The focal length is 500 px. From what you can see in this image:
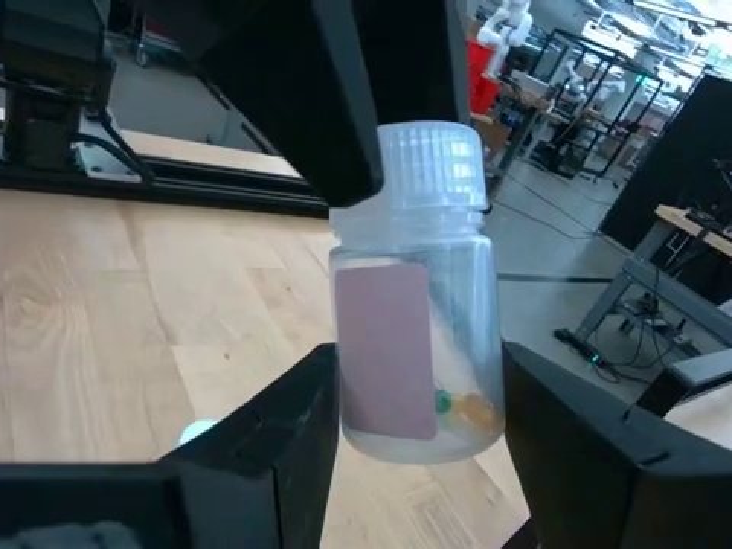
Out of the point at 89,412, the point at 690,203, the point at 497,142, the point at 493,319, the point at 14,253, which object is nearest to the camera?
the point at 493,319

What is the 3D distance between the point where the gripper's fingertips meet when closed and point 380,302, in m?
0.025

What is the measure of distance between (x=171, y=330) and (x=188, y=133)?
9.685 feet

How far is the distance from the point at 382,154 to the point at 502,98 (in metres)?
3.897

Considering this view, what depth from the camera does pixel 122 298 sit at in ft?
1.209

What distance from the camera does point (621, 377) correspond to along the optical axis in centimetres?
247.0

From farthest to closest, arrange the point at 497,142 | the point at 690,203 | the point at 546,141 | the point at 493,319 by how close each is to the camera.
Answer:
the point at 546,141, the point at 497,142, the point at 690,203, the point at 493,319

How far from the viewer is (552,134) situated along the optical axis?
624.1cm

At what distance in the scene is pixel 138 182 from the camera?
1.585 ft

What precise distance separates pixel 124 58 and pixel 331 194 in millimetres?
4450

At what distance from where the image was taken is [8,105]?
0.409 m

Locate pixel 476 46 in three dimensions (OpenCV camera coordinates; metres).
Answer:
(0.652, -1.345, 2.909)

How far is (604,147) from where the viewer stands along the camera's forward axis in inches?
233.53

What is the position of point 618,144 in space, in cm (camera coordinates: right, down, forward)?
(297.5, -153.6, 578.9)

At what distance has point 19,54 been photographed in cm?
37.0

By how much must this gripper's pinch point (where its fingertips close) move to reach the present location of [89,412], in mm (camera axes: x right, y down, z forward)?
(-169, 59, 170)

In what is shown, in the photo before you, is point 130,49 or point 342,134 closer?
point 342,134

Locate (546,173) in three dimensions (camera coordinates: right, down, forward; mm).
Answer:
(2280, -1279, 6220)

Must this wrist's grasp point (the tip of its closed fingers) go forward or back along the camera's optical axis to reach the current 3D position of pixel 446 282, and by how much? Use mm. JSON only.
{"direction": "back", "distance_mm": 20}

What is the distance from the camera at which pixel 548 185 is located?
5741 mm

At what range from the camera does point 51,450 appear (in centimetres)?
25.3

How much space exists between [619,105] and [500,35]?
3283mm

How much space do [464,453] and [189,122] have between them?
3442mm

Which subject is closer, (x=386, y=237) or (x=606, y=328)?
(x=386, y=237)

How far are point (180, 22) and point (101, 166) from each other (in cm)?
45.0

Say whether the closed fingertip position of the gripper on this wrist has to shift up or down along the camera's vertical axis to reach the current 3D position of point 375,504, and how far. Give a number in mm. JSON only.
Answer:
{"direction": "down", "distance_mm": 122}
